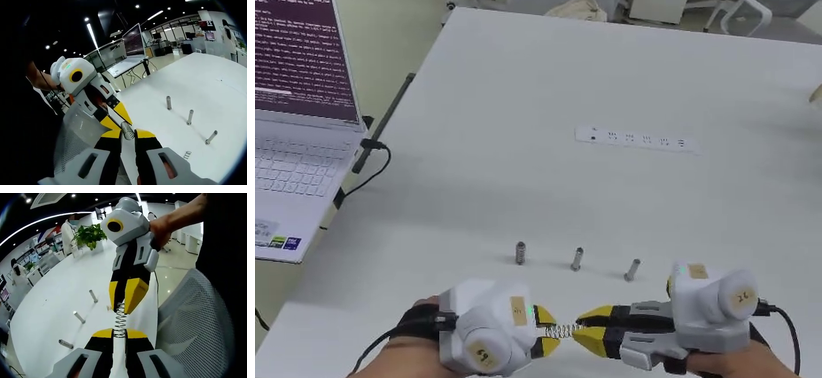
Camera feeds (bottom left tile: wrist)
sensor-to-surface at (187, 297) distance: 15.8 centimeters.
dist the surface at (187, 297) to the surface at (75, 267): 74.7 centimeters.
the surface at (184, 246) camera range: 332.9 centimeters.
